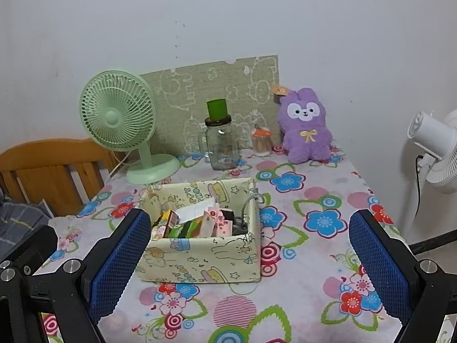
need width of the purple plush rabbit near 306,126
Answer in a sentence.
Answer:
The true width of the purple plush rabbit near 306,126 is 12.2 cm.
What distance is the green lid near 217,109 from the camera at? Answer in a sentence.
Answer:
The camera is separated from the green lid near 217,109 by 65.6 cm.
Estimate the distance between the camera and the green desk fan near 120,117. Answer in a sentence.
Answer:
The green desk fan near 120,117 lies at roughly 55.9 cm from the camera.
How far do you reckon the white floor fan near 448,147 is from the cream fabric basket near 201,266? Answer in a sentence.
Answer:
The distance separating the white floor fan near 448,147 and the cream fabric basket near 201,266 is roughly 74.5 cm.
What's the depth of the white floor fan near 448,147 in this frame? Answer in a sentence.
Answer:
Seen from the camera, the white floor fan near 448,147 lies at a depth of 61.1 cm.
